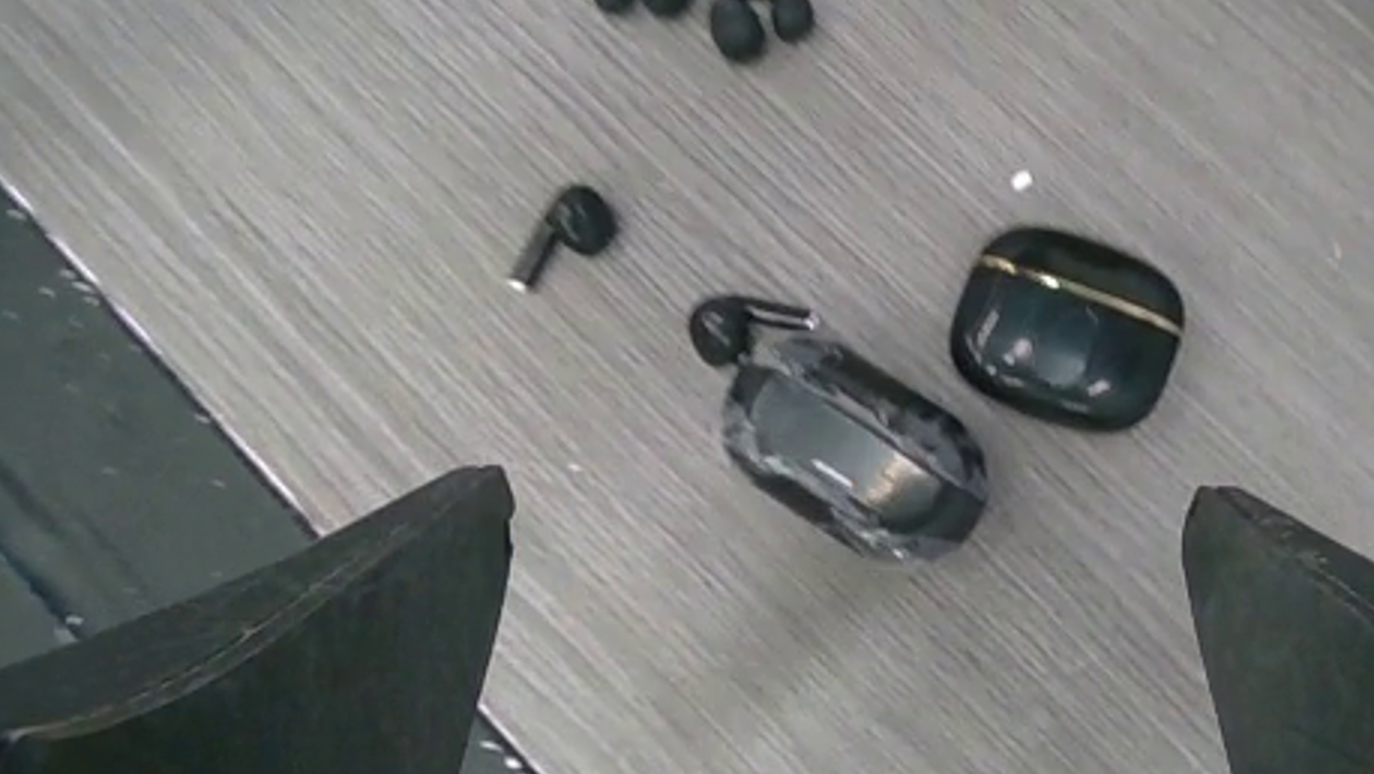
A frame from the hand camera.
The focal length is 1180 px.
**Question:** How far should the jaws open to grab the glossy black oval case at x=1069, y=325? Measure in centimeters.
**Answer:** roughly 5.2 cm

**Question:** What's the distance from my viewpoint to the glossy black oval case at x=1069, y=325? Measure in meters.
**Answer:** 0.272 m, roughly.

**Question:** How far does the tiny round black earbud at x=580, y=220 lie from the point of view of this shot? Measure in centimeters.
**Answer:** It's about 29.3 cm away.

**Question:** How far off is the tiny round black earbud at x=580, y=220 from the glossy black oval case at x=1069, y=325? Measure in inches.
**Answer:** ~4.8 in

